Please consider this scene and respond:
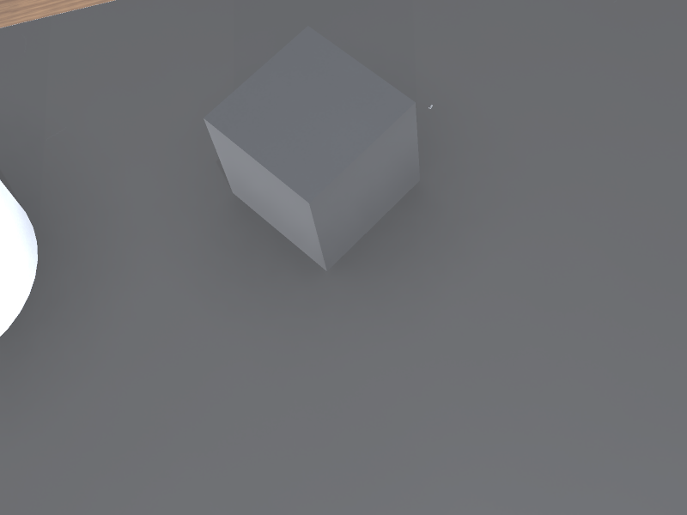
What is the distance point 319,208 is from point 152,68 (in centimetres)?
11.5

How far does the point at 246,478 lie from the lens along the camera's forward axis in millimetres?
302

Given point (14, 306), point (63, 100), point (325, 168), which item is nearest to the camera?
point (325, 168)

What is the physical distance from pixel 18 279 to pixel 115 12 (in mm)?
119

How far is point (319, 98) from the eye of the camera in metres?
0.30

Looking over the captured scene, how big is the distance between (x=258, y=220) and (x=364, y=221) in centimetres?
3.8

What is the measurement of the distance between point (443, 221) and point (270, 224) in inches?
2.28

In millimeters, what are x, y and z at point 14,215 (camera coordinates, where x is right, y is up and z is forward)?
(-107, 14, 328)

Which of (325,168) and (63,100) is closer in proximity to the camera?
(325,168)

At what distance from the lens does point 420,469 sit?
0.978 feet

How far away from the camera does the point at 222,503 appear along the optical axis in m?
0.30

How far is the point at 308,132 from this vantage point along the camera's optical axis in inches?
11.82

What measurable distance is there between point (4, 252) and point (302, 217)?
96 mm

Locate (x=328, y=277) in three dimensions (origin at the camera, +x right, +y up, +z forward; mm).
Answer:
(-5, -7, 329)

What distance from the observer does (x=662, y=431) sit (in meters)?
0.30

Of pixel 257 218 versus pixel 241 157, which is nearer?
pixel 241 157

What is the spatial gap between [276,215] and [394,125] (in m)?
0.05

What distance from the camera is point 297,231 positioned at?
321 millimetres

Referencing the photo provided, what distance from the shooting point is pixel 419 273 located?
1.071ft

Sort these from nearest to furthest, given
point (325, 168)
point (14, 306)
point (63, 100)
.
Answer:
point (325, 168) < point (14, 306) < point (63, 100)

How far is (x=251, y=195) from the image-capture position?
331 millimetres

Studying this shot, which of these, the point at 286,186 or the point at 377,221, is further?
the point at 377,221

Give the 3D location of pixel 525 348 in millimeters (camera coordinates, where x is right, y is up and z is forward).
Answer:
(56, -28, 312)
